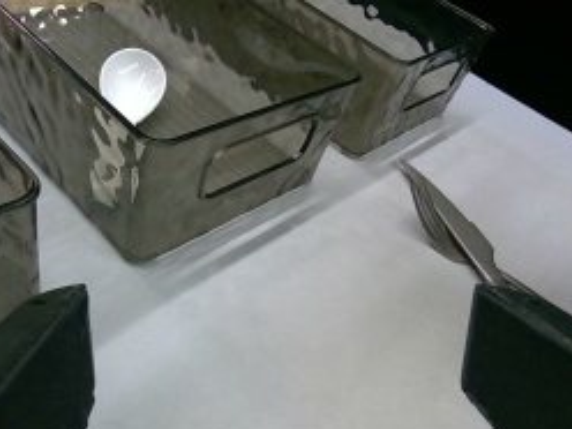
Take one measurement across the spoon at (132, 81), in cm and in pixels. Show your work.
Physical size: about 4.7 cm
Opposite edges: (108, 57), (157, 106)
Apparent size = sqrt((157 - 108)^2 + (106 - 57)^2) = 69 px
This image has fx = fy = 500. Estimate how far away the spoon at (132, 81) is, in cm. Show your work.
Depth = focal length * physical size / apparent size = 500 * 4.7 / 69 = 34.1 cm
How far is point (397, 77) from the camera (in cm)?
31.7
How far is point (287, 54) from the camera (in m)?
0.31
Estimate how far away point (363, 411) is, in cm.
23.1
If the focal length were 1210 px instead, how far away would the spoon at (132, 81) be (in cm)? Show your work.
Depth = focal length * physical size / apparent size = 1210 * 4.7 / 69 = 82.4 cm
